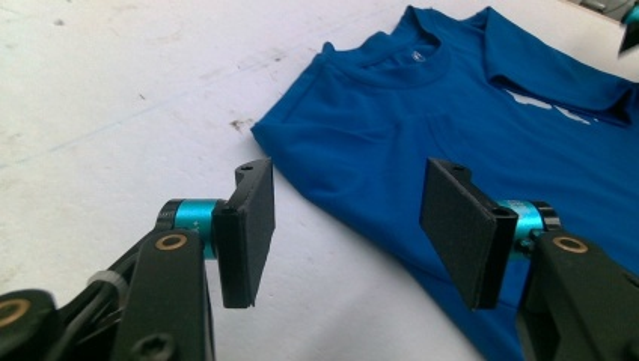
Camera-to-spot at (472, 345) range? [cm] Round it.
13 cm
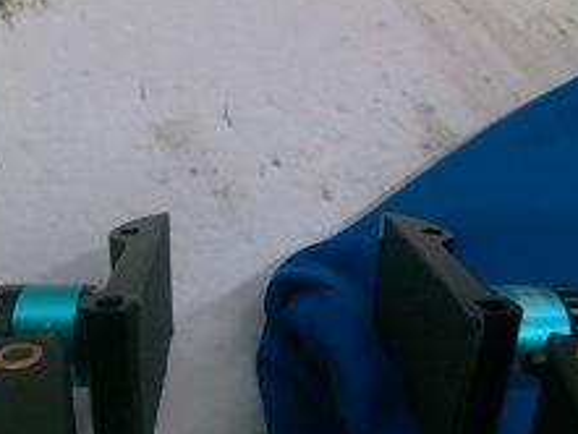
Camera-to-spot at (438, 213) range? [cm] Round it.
14 cm
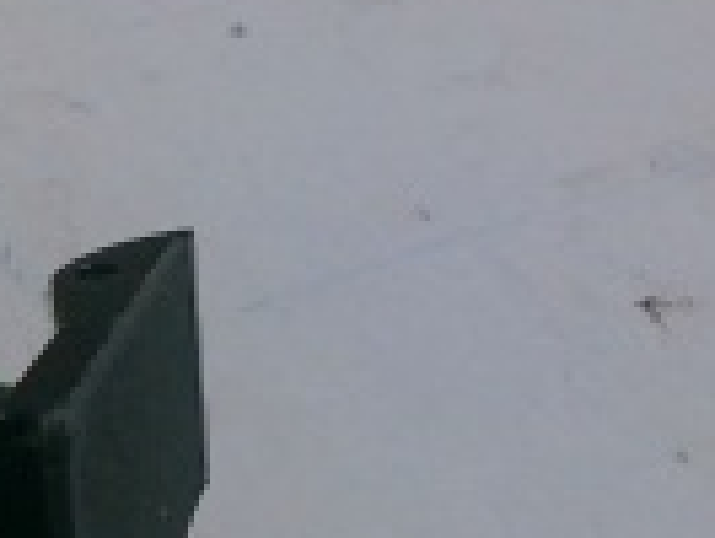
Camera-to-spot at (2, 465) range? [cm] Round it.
7 cm
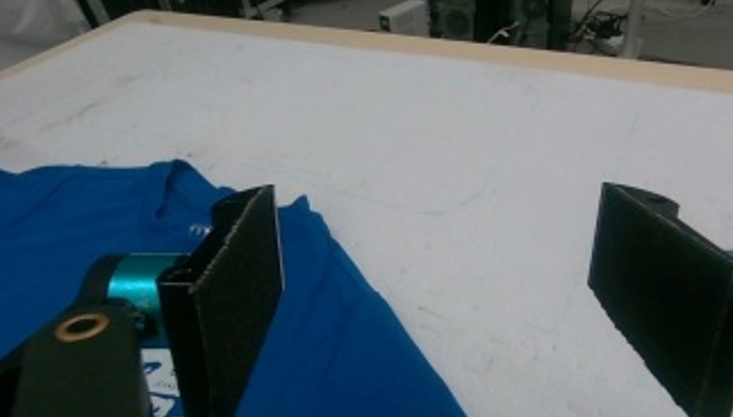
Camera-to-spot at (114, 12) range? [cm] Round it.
183 cm
